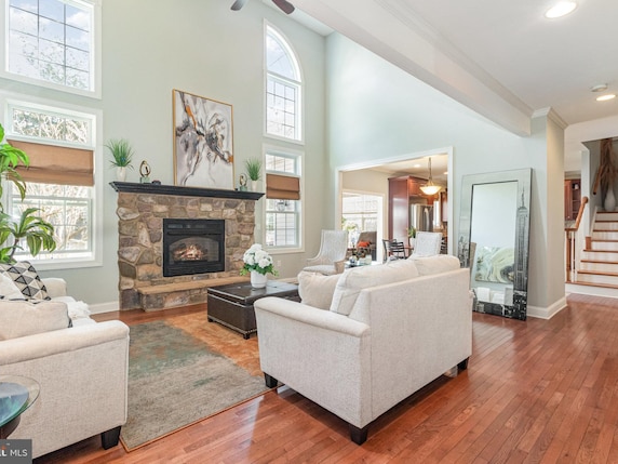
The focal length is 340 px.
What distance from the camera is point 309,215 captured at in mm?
7173

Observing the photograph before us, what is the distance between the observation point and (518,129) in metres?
4.17

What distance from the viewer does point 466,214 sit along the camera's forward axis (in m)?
5.04

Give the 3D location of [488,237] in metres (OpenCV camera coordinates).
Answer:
(2.53, 0.07, 4.81)

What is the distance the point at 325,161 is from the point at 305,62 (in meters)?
2.10

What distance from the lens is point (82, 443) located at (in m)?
1.79

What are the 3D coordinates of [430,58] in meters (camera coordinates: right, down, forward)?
(0.94, -1.34, 2.63)

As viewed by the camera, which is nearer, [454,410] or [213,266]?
[454,410]

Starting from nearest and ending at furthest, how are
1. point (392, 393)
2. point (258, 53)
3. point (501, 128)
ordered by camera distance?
point (392, 393), point (501, 128), point (258, 53)

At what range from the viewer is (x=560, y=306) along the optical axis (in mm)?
4816

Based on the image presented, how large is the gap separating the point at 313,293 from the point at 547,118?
165 inches

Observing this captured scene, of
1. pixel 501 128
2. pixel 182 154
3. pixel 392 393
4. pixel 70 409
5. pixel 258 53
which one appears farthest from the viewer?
pixel 258 53

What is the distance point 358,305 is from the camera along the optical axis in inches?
73.1

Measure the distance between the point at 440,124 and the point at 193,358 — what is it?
4.83 metres

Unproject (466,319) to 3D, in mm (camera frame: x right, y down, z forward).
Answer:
(1250, 696, 2717)

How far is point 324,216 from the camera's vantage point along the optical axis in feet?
24.5

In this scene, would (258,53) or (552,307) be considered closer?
(552,307)

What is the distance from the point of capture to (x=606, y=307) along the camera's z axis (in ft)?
16.1

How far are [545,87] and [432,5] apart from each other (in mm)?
2195

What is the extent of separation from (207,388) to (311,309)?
1.03m

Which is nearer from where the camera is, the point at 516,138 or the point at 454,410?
the point at 454,410

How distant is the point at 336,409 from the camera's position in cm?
189

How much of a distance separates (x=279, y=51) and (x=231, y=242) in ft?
13.2
